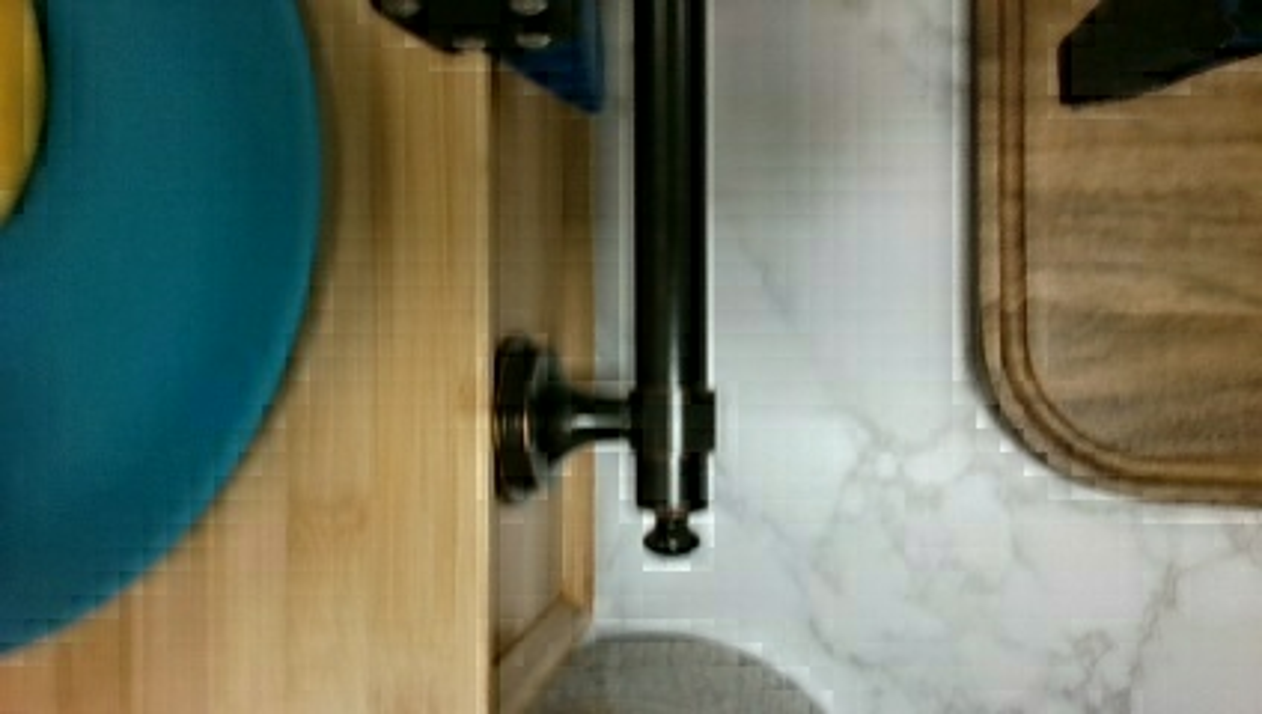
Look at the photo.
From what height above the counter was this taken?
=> It's 346 mm up.
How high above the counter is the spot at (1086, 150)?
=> It's 15 mm up.
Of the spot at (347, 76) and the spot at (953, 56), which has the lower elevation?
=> The spot at (953, 56) is lower.
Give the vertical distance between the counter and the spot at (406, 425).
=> Its height is 131 mm.
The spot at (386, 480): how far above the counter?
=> It's 131 mm up.
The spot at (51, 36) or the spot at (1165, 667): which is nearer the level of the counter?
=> The spot at (1165, 667) is lower.
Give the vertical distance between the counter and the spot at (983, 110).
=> It's 15 mm up.
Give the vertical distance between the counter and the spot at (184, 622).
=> It's 131 mm up.
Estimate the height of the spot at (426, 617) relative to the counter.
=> It's 131 mm up.
